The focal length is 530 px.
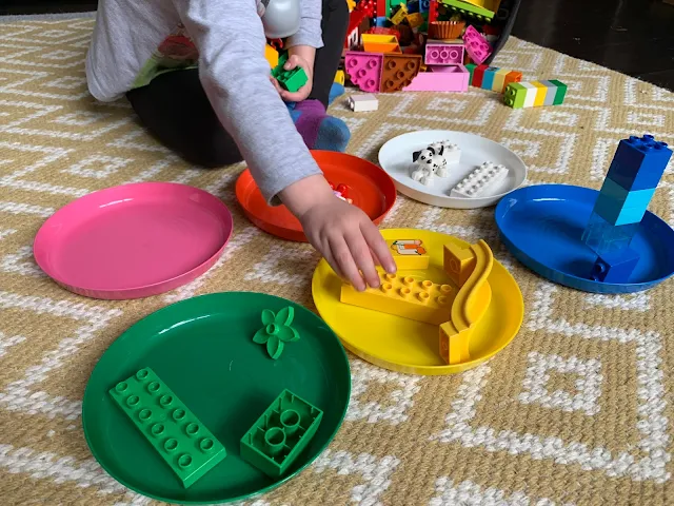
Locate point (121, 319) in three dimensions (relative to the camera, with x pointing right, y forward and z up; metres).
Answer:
(-0.21, 0.53, -0.07)

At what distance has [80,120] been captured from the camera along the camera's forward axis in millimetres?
924

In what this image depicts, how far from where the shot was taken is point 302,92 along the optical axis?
0.87 metres

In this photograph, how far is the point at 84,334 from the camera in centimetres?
51

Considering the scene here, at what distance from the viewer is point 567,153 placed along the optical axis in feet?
2.89

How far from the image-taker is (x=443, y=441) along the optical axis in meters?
0.43

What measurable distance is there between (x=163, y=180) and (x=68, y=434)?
16.8 inches

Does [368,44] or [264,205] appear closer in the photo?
[264,205]

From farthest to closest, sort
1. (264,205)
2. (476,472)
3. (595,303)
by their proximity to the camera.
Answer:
(264,205) → (595,303) → (476,472)

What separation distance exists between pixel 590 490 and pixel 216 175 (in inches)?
23.9

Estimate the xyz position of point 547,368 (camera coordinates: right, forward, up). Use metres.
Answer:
(0.20, 0.50, -0.11)

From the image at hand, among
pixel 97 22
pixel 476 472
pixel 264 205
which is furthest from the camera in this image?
pixel 97 22

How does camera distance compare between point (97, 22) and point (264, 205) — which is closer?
point (264, 205)

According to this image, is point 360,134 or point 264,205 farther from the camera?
point 360,134

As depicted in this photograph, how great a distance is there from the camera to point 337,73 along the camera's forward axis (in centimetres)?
109

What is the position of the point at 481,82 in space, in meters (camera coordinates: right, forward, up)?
(0.31, 1.13, 0.36)

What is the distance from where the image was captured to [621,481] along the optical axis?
408 millimetres

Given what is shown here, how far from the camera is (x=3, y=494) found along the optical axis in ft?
1.26

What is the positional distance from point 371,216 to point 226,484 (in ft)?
1.25

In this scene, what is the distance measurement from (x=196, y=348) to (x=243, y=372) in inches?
2.1

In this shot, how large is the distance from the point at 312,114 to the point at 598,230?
0.46m

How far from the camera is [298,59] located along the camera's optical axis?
34.9 inches
